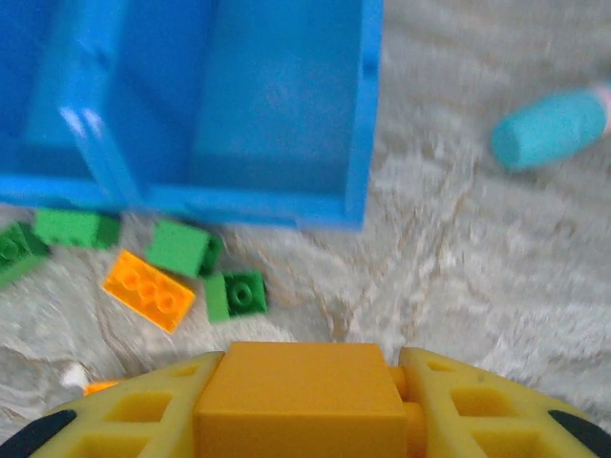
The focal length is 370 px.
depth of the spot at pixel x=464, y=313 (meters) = 0.261
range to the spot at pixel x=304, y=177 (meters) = 0.288
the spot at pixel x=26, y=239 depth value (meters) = 0.279
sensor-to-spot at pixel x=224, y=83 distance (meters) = 0.309
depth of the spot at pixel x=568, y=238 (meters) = 0.265
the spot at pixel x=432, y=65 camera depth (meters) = 0.301
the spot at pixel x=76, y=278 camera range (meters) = 0.291
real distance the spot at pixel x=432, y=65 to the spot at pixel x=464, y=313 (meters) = 0.197
